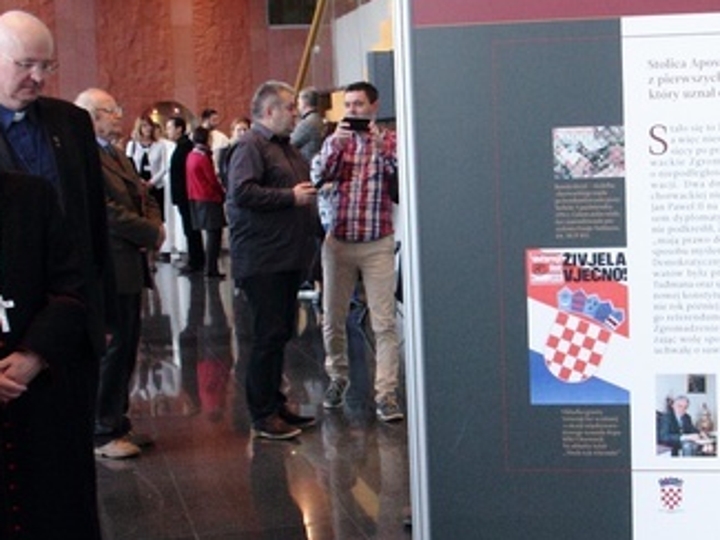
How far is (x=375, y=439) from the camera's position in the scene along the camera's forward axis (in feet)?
22.8

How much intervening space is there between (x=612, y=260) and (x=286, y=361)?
7.25 m

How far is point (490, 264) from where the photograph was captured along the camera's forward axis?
7.98ft

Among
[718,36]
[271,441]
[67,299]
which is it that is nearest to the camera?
[718,36]

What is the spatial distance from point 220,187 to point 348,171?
7531 mm

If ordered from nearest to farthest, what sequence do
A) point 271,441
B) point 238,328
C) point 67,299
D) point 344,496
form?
point 67,299 → point 344,496 → point 271,441 → point 238,328

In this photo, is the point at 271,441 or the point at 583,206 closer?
the point at 583,206

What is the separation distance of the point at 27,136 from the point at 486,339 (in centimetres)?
240

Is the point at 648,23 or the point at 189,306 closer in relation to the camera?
the point at 648,23

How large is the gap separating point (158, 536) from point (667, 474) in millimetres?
3354

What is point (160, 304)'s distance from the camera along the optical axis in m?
13.3

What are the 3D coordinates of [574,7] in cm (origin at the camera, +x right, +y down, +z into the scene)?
(35, -43, 236)

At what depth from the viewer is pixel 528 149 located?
2.41 metres

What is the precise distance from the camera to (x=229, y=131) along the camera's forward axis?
2265 cm

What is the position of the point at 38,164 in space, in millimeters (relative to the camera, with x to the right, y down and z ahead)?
(-962, -315, 4444)

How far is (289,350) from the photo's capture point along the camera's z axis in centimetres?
1003

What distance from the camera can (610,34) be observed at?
2350 millimetres

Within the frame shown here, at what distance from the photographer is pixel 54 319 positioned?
144 inches

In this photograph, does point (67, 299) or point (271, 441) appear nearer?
point (67, 299)

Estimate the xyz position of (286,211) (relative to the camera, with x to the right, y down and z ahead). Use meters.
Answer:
(-0.35, -0.28, 7.04)

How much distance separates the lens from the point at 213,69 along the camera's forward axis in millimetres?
22806

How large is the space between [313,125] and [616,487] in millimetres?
7075

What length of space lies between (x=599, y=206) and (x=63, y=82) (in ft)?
68.5
